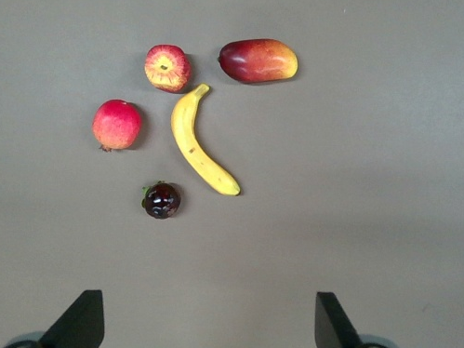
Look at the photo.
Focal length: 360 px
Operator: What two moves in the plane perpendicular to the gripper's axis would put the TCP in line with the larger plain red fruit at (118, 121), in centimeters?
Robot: 16.5 cm to the left and 10.9 cm up
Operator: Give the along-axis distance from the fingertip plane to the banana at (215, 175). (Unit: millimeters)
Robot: 430 mm
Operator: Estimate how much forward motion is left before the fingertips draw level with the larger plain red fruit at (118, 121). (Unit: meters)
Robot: 0.403 m
